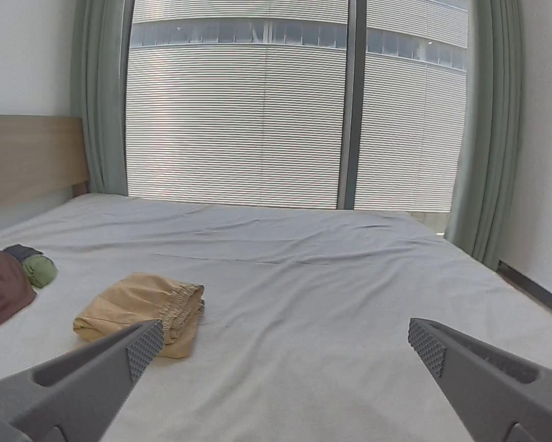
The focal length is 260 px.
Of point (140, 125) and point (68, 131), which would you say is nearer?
point (68, 131)

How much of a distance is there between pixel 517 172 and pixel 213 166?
1936 millimetres

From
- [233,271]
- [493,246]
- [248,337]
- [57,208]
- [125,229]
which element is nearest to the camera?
[248,337]

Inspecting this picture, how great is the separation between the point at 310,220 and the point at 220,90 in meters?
0.923

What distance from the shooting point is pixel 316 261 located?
0.861m

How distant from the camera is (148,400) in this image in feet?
1.186

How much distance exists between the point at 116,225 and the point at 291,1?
1.560 m

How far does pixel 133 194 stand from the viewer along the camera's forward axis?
5.178 feet

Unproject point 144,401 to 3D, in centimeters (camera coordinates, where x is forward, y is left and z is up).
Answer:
(36.0, 21.0, -29.3)

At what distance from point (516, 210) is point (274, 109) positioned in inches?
65.50

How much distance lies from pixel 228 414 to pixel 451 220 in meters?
1.625

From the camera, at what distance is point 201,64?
1.377 meters

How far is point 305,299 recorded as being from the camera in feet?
2.161

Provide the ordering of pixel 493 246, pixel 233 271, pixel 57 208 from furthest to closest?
pixel 493 246, pixel 57 208, pixel 233 271

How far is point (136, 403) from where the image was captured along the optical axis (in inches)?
13.87

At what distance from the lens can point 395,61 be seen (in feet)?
4.213

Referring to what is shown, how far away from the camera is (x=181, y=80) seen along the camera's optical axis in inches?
55.18

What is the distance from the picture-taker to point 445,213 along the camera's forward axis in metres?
1.528

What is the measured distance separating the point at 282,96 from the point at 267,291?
3.902 ft

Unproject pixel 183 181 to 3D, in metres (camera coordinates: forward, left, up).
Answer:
(1.568, 0.573, 0.233)

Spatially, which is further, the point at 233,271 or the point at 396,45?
the point at 396,45

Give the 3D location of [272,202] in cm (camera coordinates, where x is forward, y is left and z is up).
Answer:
(163.0, 1.9, 11.1)

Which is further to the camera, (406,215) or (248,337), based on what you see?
(406,215)
